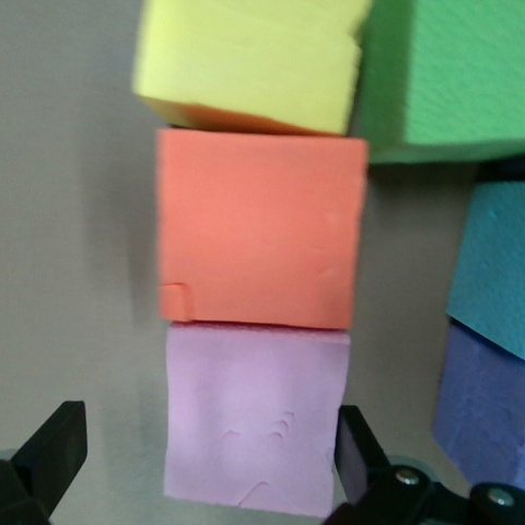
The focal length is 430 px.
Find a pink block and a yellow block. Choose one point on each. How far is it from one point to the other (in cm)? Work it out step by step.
Pink block: pixel (255, 393), depth ≈ 13.9 cm
Yellow block: pixel (255, 66), depth ≈ 12.2 cm
Gap in the image plane ≈ 9.9 cm
Depth gap = 13.9 − 12.2 = 1.7 cm
Distance = √(gap in the image plane² + depth gap²) = √(9.9² + 1.7²) = 10.0 cm
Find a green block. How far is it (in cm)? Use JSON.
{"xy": [467, 79], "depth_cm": 12.3}
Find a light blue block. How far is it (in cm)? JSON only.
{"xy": [517, 287], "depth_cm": 14.8}
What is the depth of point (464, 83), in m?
0.12
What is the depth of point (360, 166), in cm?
12.7
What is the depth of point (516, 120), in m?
0.13
